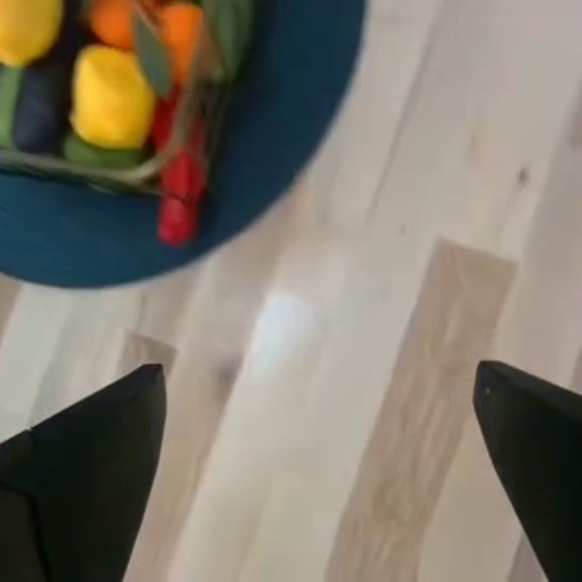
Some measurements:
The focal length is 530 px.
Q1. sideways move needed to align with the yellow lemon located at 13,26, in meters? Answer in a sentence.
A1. To line the gripper up with the yellow lemon located at 13,26, it needs to move 0.157 m left.

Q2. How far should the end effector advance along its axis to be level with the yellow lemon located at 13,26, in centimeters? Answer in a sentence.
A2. The axial distance from the jaws to the yellow lemon located at 13,26 is 23.1 cm.

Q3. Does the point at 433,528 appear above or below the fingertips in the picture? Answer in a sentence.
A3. The point at 433,528 appears below the fingertips in the picture.

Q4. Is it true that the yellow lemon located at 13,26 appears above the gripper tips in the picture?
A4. Yes.

